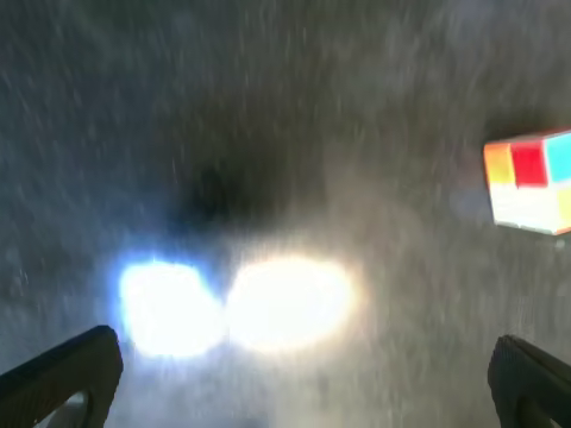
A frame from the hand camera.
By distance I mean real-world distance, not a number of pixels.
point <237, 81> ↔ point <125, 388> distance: 184 millimetres.
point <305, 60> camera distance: 223 millimetres.
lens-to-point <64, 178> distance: 209 millimetres.
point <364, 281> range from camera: 240 millimetres.
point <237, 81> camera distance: 218 millimetres.
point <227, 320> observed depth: 229 millimetres.
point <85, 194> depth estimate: 212 millimetres.
